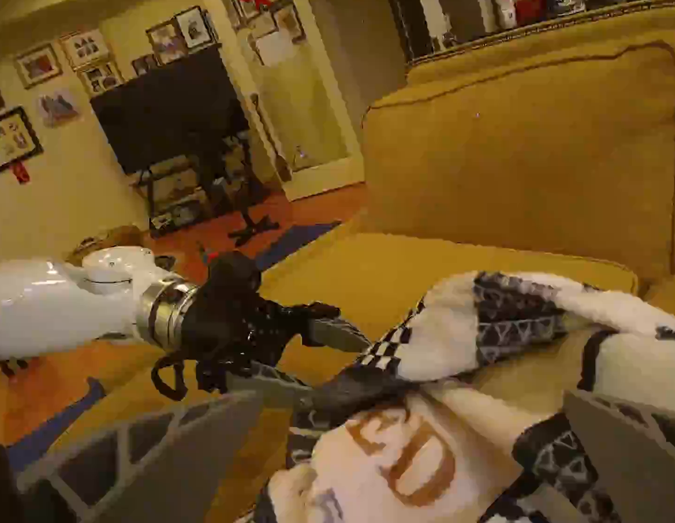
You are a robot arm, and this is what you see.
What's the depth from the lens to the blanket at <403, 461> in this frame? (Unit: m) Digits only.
0.24
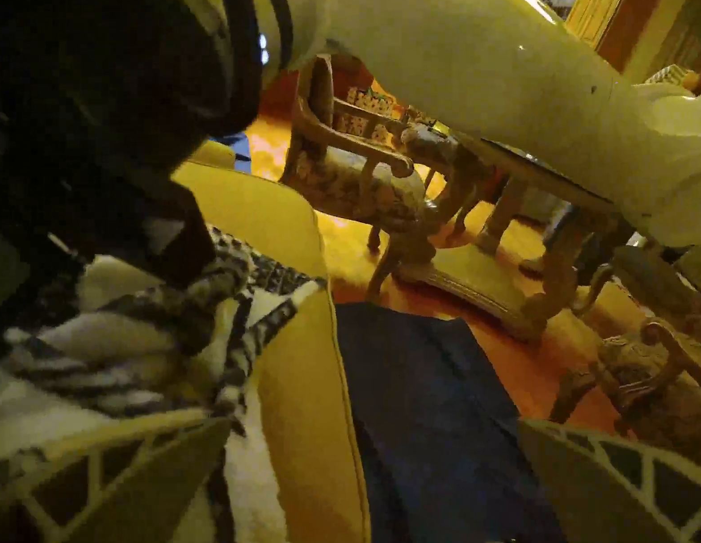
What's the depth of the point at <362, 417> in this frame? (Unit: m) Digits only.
1.18
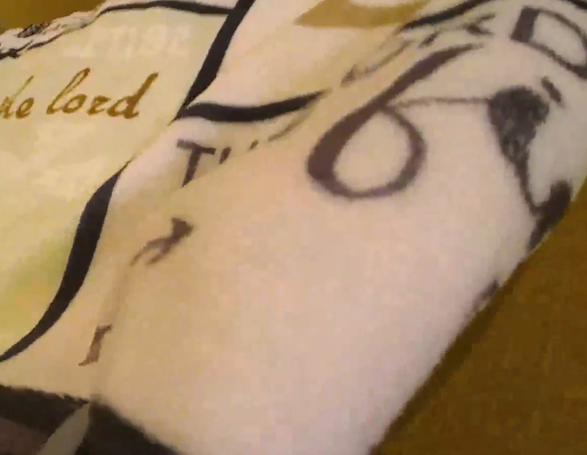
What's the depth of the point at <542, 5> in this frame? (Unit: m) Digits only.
0.16
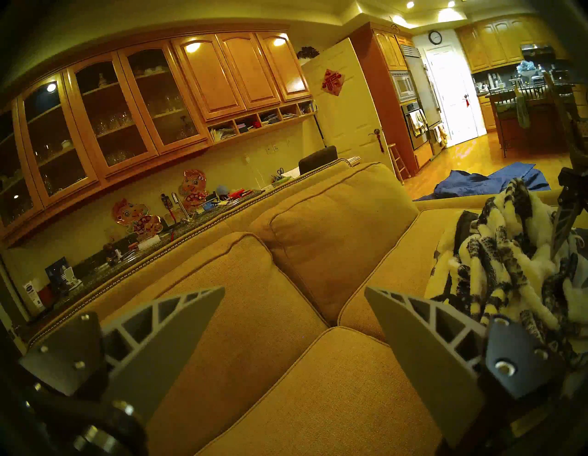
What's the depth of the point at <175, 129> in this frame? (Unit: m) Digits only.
1.63
